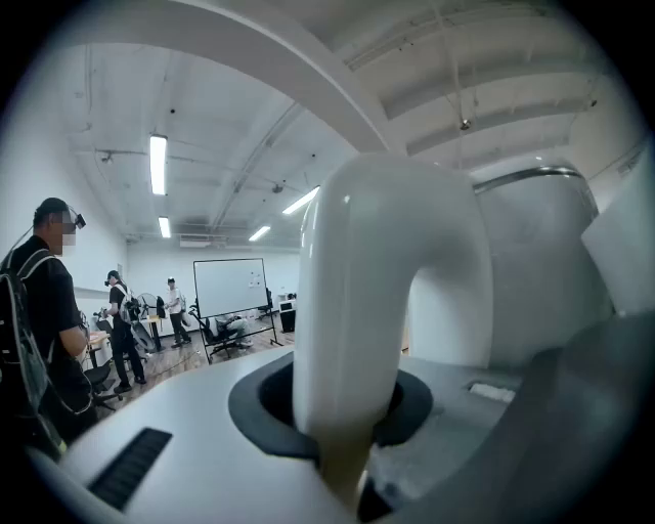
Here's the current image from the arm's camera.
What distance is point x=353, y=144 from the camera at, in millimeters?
Its depth is about 1068 millimeters.
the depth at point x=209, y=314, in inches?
78.9 inches, roughly.
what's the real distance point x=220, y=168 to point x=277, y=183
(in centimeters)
Roughly 124.0 centimeters.
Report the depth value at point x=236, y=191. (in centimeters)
Somewhere near 313.1 centimeters.
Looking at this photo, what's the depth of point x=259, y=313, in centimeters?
I'd say 539.4 centimeters.
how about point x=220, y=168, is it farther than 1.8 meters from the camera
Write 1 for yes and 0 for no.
1
